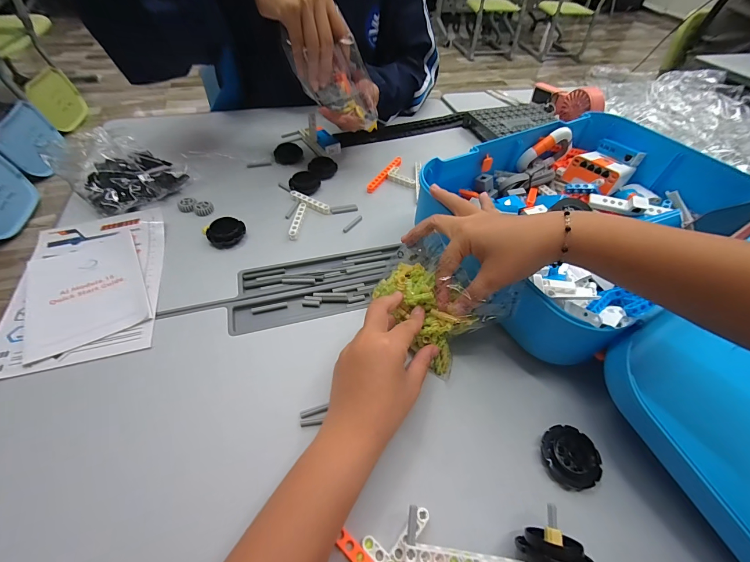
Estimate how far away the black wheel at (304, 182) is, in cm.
51.7
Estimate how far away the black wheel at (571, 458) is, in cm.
28.8
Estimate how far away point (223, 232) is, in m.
0.427
